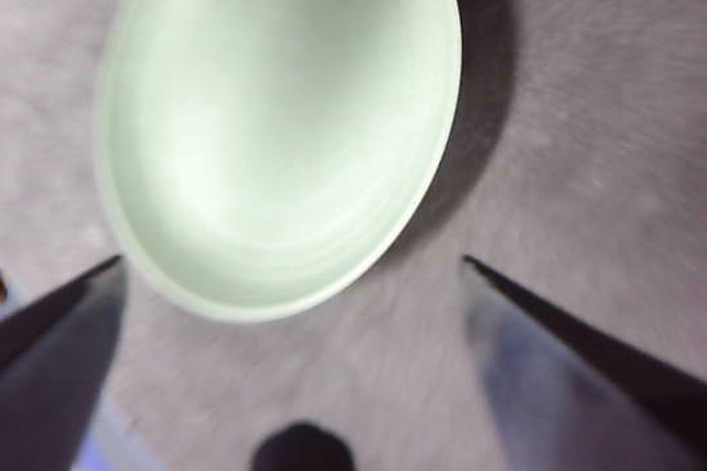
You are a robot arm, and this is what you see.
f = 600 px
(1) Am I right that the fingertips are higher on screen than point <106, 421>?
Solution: yes
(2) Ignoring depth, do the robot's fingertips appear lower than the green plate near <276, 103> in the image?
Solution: yes
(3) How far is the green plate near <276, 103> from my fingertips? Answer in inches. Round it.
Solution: 6
